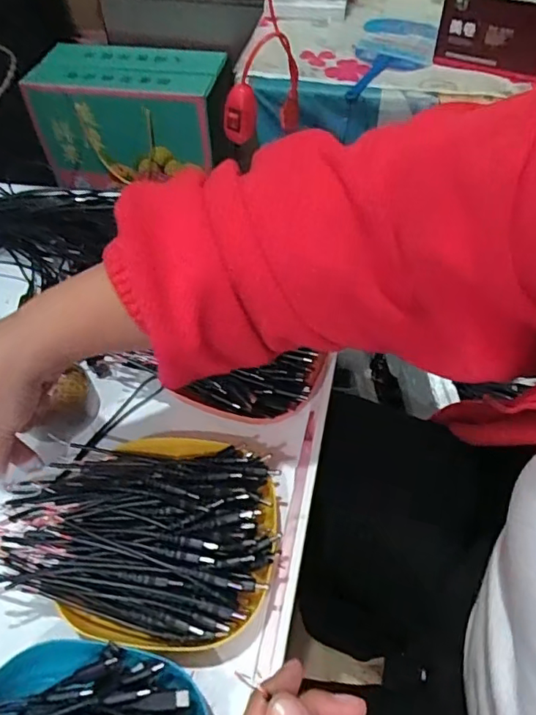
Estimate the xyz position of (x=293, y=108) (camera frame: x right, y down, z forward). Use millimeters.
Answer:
(26, -252, 552)

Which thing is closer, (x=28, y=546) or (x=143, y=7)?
(x=28, y=546)

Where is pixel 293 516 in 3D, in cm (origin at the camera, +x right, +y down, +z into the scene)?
(1.9, 11.5, 39.6)

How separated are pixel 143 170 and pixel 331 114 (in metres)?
0.382

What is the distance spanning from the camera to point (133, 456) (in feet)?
1.302

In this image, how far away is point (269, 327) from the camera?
0.323m

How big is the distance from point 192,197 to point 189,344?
78 millimetres

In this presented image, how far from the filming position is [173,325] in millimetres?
285

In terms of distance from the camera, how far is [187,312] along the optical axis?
285mm

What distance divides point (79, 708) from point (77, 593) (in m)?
0.060

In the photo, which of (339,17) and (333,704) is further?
(339,17)

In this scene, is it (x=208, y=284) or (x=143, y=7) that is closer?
(x=208, y=284)

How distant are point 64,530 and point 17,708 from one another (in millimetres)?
96

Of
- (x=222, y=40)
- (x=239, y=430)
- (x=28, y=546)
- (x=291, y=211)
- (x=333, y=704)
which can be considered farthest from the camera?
(x=222, y=40)

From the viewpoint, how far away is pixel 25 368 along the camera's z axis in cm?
31.5

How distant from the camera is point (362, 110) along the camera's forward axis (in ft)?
2.363

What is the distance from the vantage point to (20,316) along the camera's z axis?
31.1cm

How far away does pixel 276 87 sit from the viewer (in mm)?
737

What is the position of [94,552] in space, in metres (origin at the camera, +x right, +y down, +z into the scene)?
(-0.108, 0.121, 0.340)

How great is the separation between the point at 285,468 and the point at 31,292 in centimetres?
31.0

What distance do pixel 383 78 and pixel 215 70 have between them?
1.022ft

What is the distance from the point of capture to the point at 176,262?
0.912 ft

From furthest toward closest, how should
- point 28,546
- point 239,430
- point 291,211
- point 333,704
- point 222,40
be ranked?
point 222,40
point 239,430
point 28,546
point 291,211
point 333,704
